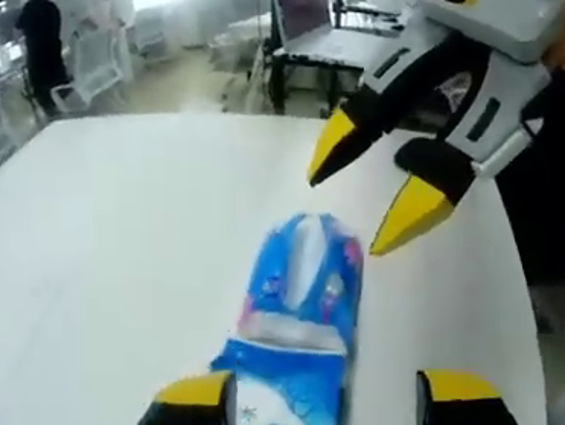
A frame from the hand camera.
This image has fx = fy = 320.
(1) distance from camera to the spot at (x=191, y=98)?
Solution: 293.5 centimeters
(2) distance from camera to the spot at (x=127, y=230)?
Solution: 41.0 centimeters
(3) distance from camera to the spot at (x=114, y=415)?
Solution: 22.6 centimeters
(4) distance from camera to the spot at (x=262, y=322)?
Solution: 24.9 centimeters
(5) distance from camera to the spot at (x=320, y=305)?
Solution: 25.7 centimeters
